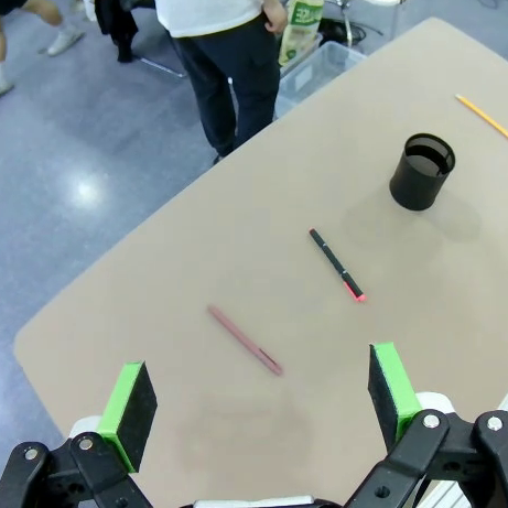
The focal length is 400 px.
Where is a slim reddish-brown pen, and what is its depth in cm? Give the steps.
Position in the image: (256, 350)
Edges: (208, 306), (281, 374)
Apparent size = √((281 − 208)² + (374 − 306)²) = 100 px
True size ≈ 14.4 cm
Depth = focal length × true size ÷ apparent size = 400 × 14.4 ÷ 100 = 57.6 cm
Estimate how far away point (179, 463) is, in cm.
48.6
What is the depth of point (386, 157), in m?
0.669
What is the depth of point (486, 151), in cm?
66.5
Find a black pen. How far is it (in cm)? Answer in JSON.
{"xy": [356, 292], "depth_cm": 56.7}
